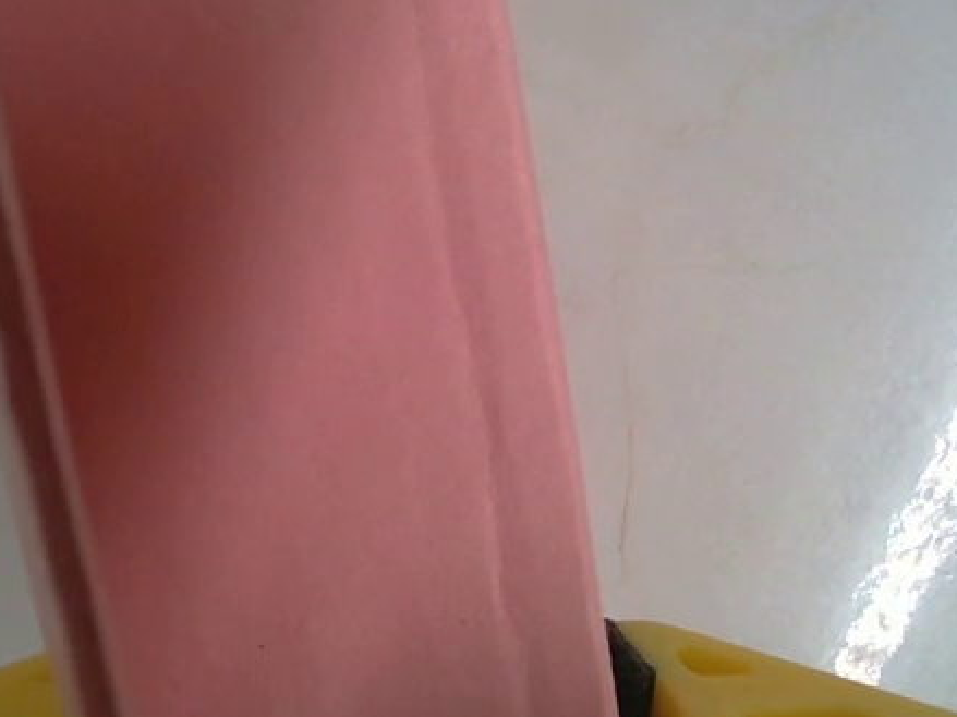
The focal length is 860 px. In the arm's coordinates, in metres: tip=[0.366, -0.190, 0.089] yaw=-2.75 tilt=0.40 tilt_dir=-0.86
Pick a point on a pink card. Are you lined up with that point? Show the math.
Pink card: pixel (229, 114)
Where the gripper would land: (392, 666)
Error right in the image ≈ -0.005 m
Error up in the image ≈ 0.052 m
Image right, in the arm's axes = (cos(yaw), sin(yaw)) = (cos(-2.75), sin(-2.75)) = (-0.924, -0.382)
Image up, in the arm's axes = (-sin(yaw), cos(yaw)) = (0.382, -0.924)
Move = error right × image right + error up × image up = -0.005 × (-0.924, -0.382) + 0.052 × (0.382, -0.924) = (0.024, -0.046) m
New position = tip + move = (0.366, -0.190) + (0.024, -0.046) = (0.390, -0.236) m
Distance to move = √(0.024² + (-0.046)²) = 0.052 m
Lined up (within 0.02 m)? 0.052 ≥ 0.02, so no
